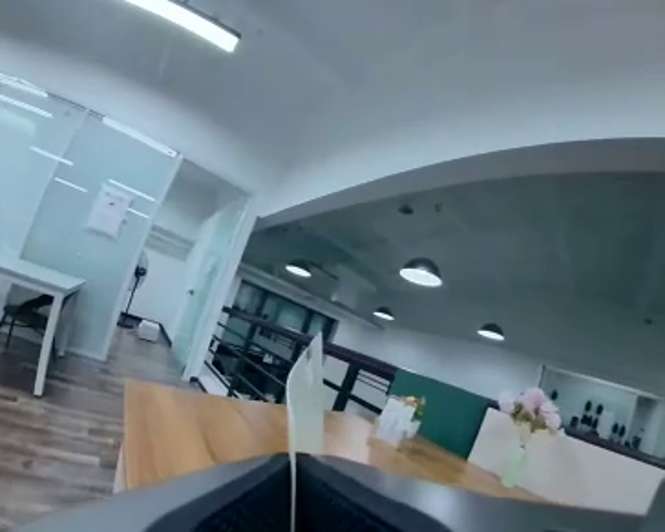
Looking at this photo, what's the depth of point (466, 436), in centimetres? Approx. 81.4 centimetres.
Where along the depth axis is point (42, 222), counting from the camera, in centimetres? Approx. 179.0 centimetres.
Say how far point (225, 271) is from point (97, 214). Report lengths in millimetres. Approx. 1480 millimetres.
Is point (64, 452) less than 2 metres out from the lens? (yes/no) Yes.
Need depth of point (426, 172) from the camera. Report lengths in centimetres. Approx. 168.1 centimetres.
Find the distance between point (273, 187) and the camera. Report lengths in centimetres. Approx. 334.2 centimetres.
